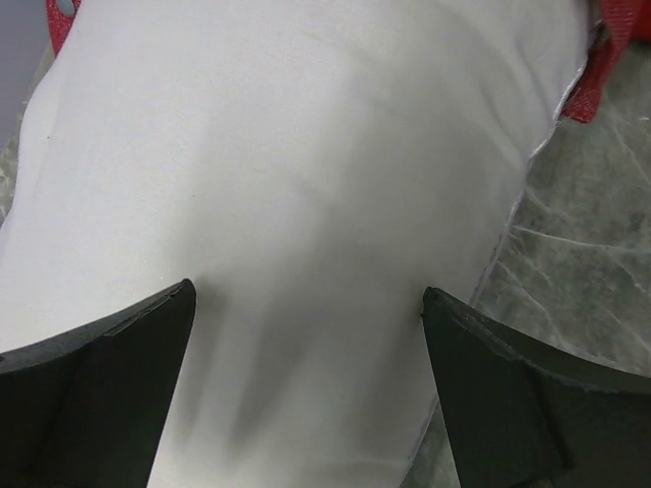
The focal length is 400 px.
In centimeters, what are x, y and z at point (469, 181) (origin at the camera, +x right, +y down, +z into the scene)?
(5.8, -2.6, 15.8)

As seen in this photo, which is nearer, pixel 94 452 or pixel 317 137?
pixel 94 452

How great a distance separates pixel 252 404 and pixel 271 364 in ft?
0.06

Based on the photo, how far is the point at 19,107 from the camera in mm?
498

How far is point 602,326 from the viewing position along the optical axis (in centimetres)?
25.6

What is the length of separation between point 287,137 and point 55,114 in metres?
0.12

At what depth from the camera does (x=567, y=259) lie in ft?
0.88

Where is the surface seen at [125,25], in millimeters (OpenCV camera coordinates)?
(-86, -95, 170)

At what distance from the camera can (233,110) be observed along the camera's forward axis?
15.6cm

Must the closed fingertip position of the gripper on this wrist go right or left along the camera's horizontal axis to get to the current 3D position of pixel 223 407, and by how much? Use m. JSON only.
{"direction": "left", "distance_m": 0.033}

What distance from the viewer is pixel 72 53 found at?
0.18 meters

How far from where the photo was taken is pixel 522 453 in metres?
0.07

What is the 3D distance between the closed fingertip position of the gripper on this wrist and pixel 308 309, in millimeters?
6

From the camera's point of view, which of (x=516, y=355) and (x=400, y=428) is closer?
(x=516, y=355)

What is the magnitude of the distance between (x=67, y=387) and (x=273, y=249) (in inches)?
3.26

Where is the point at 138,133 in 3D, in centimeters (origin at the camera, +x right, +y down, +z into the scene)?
(-7.8, -4.7, 16.6)

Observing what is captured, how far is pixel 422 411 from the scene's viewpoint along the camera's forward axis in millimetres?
167

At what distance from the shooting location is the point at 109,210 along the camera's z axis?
0.549ft

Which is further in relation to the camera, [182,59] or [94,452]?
[182,59]

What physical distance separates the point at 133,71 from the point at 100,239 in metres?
0.07

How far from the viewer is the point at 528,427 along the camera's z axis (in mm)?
72

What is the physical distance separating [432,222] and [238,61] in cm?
9.9

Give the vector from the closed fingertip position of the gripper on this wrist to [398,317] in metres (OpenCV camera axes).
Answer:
(0.035, 0.010, 0.005)

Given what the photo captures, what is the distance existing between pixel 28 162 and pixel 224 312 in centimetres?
12.9

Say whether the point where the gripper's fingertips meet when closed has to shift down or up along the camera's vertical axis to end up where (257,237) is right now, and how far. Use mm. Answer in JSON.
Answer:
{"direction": "up", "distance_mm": 21}
